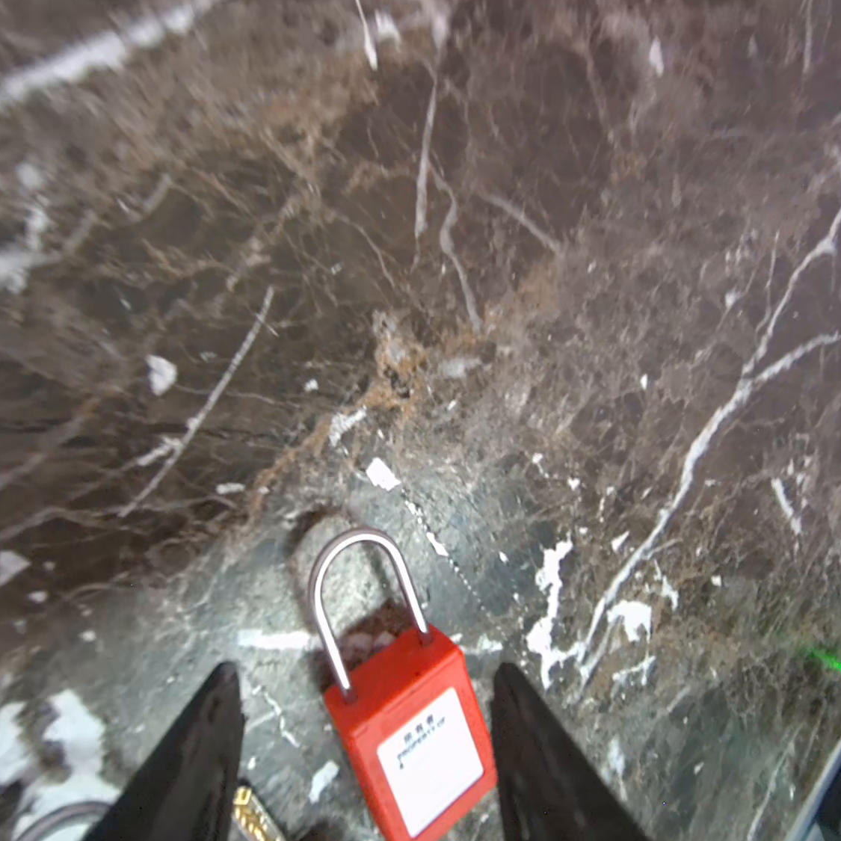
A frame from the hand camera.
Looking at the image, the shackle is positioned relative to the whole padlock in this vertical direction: up.
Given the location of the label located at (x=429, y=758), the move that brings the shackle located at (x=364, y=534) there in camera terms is 18 millimetres to the right, 58 millimetres down and 4 millimetres back.
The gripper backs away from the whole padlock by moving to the left.
